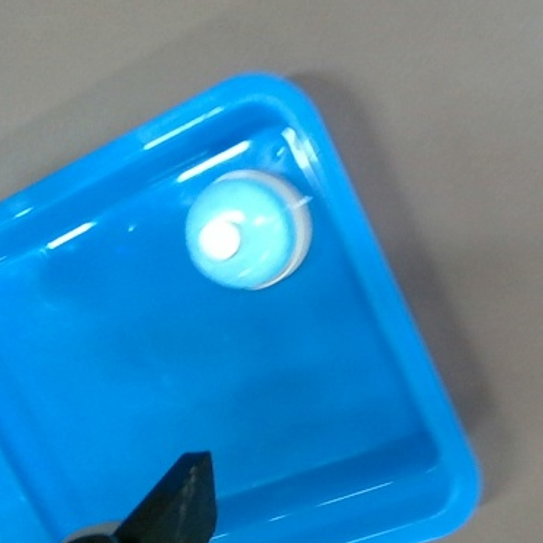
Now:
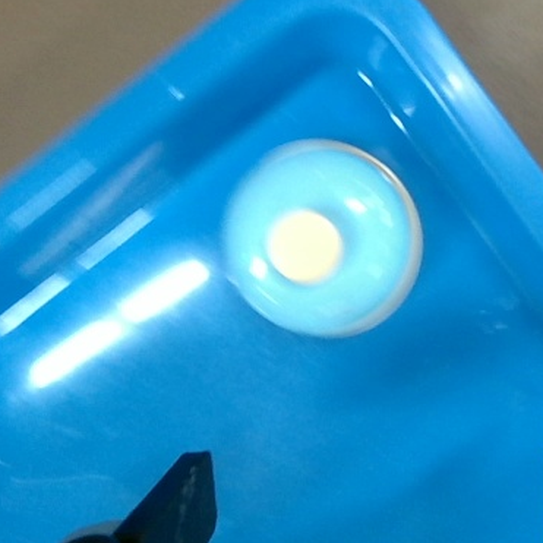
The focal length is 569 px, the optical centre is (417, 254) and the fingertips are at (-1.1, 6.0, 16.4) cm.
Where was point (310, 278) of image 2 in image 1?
[222, 257]
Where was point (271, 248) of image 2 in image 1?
[202, 238]
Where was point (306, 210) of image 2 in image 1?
[225, 219]
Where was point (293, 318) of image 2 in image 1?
[216, 276]
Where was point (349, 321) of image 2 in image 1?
[249, 281]
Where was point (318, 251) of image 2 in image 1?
[226, 244]
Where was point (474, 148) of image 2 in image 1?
[332, 197]
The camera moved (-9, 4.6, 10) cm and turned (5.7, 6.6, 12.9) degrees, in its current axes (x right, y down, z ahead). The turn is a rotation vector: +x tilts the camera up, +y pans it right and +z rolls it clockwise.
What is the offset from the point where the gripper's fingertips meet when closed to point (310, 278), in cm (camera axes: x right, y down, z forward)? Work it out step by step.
Match in image 1: (222, 257)
Lens distortion: small
Corrected for the turn = (222, 257) rotated by (-5.7, -6.6, -12.9) degrees = (156, 369)
Parallax in x = 156 - 310 = -154 px
Pixels from centre = 156 - 417 = -261 px
Depth = (focal length * move right - pixels from centre * move ahead) / parallax = (569 * (-9) - (-261) * 10) / (-154) = (-5121 - (-2610)) / (-154) = -2511 / (-154) = 16.3 cm
Right of the camera = (x - centre x) * depth / focal length = (310 - 417) * 16.3 / 569 = -3.1 cm
Down from the camera = (y - centre y) * depth / focal length = (278 - 254) * 16.3 / 569 = 0.7 cm
From the fingertips = (right, down, depth) - fingertips = (-3.1, 0.7, 16.3) - (-1.1, 6.0, 16.4) = (-2.0, -5.3, -0.1) cm
Between the fingers? no
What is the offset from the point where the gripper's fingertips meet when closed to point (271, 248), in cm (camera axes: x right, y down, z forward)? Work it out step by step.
Match in image 1: (202, 238)
Lens distortion: small
Corrected for the turn = (202, 238) rotated by (-5.7, -6.6, -12.9) degrees = (131, 354)
Parallax in x = 131 - 271 = -140 px
Pixels from centre = 131 - 417 = -286 px
Depth = (focal length * move right - pixels from centre * move ahead) / parallax = (569 * (-9) - (-286) * 10) / (-140) = (-5121 - (-2860)) / (-140) = -2261 / (-140) = 16.1 cm
Right of the camera = (x - centre x) * depth / focal length = (271 - 417) * 16.1 / 569 = -4.1 cm
Down from the camera = (y - centre y) * depth / focal length = (248 - 254) * 16.1 / 569 = -0.2 cm
From the fingertips = (right, down, depth) - fingertips = (-4.1, -0.2, 16.1) - (-1.1, 6.0, 16.4) = (-3.0, -6.2, -0.3) cm
Between the fingers? no
